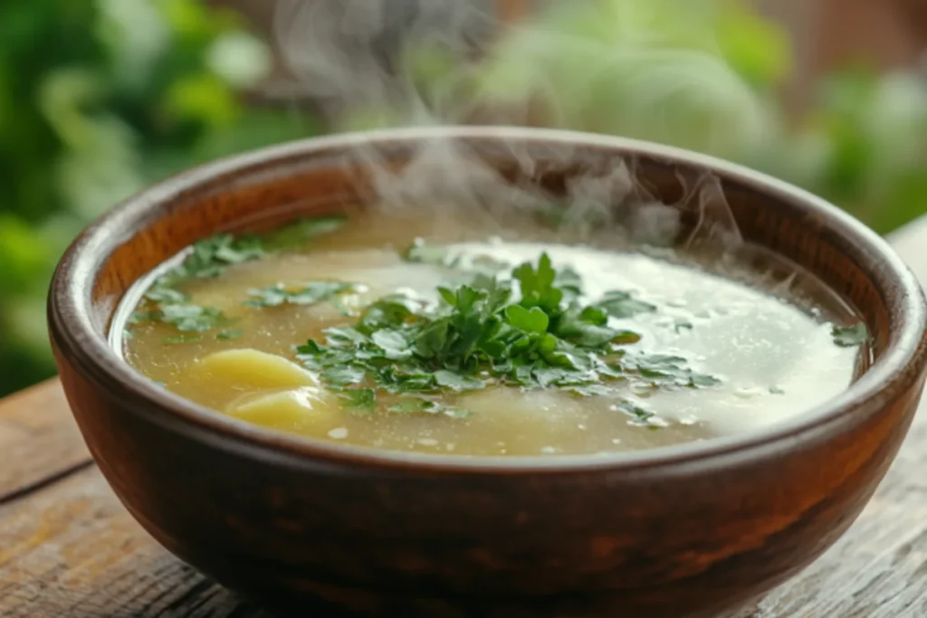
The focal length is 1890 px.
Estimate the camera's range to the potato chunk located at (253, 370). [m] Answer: 0.335 m
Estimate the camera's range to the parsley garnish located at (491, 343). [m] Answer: 0.337 m
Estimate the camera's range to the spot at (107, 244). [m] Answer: 0.346 m
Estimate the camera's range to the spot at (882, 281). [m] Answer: 0.340 m
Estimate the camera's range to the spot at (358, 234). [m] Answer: 0.409 m
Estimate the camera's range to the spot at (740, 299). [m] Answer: 0.376 m
